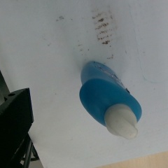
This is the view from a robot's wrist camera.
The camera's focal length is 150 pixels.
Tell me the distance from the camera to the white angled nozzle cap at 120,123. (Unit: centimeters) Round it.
Close to 15 cm.
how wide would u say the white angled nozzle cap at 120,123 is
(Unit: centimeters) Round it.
3 cm
